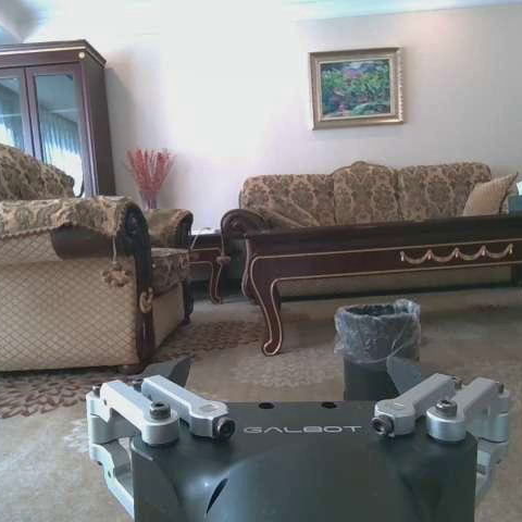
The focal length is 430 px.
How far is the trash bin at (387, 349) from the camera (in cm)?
113.5
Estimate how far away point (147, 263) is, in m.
1.644
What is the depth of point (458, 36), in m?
3.584
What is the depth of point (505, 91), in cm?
361.4
